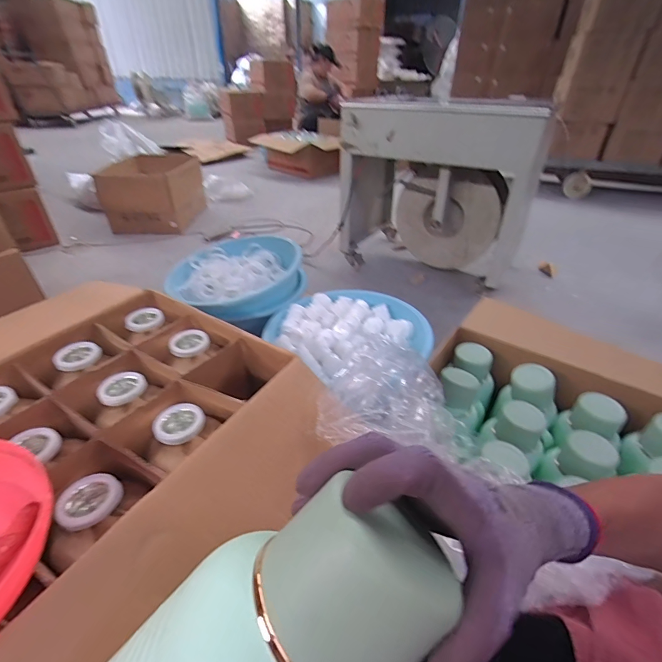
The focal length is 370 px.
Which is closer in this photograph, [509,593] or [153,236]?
[509,593]

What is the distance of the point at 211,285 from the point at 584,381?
924 millimetres

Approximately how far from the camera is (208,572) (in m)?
0.211

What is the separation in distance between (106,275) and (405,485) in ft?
6.536

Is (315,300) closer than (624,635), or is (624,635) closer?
(624,635)

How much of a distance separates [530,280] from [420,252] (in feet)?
1.879

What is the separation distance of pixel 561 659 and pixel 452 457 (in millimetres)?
221

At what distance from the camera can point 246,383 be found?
0.658 m

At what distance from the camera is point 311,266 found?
1.924 meters

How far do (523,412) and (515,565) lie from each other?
2.049 ft

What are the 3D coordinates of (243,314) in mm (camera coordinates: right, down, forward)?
(-202, -38, 854)

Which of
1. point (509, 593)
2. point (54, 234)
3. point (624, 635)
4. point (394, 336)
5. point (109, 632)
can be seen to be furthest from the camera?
point (54, 234)

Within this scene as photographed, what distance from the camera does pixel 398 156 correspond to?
1.575 meters

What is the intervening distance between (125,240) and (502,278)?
6.851 ft

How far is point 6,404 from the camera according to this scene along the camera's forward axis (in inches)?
19.71

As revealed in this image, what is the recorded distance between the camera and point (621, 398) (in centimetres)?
78.6

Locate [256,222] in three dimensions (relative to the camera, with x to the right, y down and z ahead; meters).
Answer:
(-0.487, -0.707, 2.404)

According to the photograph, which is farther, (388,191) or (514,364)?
(388,191)

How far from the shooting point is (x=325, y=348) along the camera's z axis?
0.818 meters

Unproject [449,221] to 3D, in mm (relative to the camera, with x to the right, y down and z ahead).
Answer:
(527, -488, 1639)

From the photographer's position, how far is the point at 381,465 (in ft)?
0.575

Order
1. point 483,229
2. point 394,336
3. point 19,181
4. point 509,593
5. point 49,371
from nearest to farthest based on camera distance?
point 509,593 < point 49,371 < point 394,336 < point 483,229 < point 19,181

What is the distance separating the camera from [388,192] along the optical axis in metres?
2.037
